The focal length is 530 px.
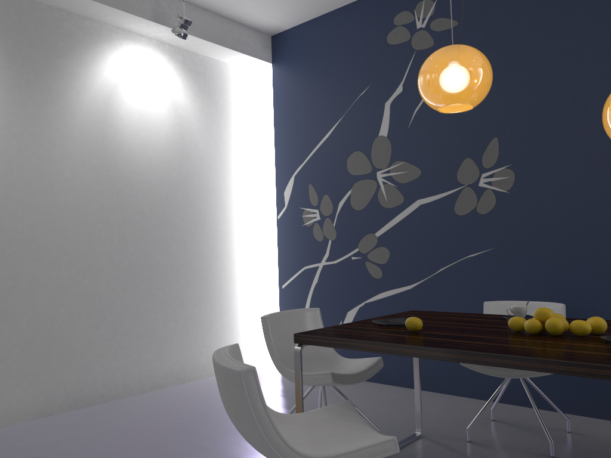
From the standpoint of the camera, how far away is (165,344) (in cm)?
480

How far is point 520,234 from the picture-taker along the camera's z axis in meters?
3.89

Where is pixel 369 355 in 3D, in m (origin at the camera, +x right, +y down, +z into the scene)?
(0.57, 1.13, 4.76)

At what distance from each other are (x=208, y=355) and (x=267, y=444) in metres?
3.57

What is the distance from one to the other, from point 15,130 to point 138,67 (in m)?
1.27

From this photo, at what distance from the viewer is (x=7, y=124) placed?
12.8ft

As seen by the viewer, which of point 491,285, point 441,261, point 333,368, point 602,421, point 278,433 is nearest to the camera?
point 278,433

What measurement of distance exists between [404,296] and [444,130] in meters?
1.43

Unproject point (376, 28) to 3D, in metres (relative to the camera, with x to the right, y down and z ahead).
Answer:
(0.64, -1.81, 4.76)

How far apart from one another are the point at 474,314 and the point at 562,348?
111cm

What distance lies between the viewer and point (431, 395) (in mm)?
4237

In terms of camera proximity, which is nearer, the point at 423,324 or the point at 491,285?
the point at 423,324

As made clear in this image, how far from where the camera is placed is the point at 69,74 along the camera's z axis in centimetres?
428

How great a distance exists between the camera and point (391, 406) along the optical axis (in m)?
3.98

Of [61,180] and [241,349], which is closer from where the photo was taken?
[61,180]

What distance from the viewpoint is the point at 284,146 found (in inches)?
216

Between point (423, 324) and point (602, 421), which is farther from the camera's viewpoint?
point (602, 421)

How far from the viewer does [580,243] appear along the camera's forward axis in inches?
143

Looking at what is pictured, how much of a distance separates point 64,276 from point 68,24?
2.03 meters

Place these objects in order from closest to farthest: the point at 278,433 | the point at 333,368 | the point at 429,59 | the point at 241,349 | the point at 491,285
1. the point at 278,433
2. the point at 429,59
3. the point at 333,368
4. the point at 491,285
5. the point at 241,349

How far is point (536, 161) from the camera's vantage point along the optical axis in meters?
3.82

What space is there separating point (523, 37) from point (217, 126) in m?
2.95

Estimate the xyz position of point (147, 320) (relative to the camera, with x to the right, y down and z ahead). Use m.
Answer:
(-1.40, 0.81, 4.68)
